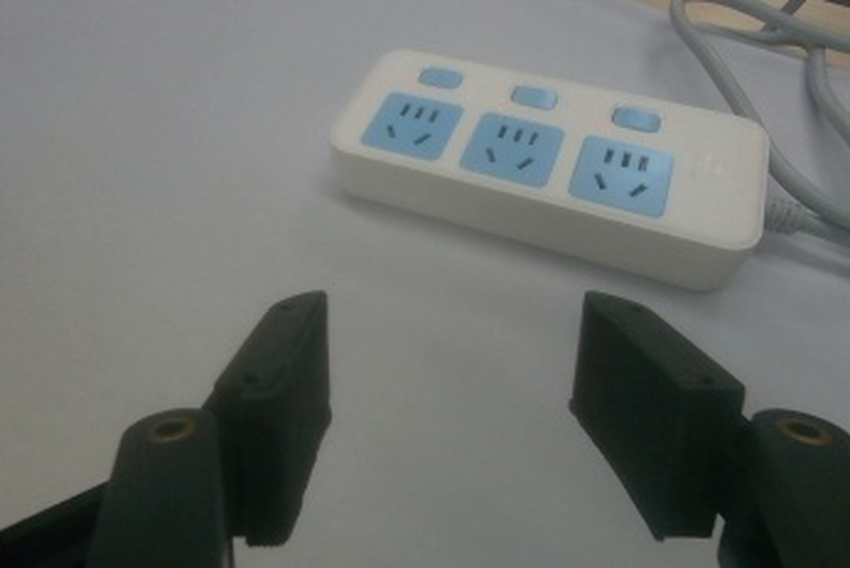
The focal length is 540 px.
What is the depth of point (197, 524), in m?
0.053
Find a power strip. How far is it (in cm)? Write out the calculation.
Position in the image: (612, 178)
Edge pixels: (348, 111), (762, 214)
Size in the image = sqrt((762 - 348)^2 + (214 - 111)^2) = 427 px
Real size: about 16.2 cm
Depth = focal length * real size / size in the image = 540 * 16.2 / 427 = 20.5 cm
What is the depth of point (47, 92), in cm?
29.3
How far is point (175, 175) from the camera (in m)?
0.253
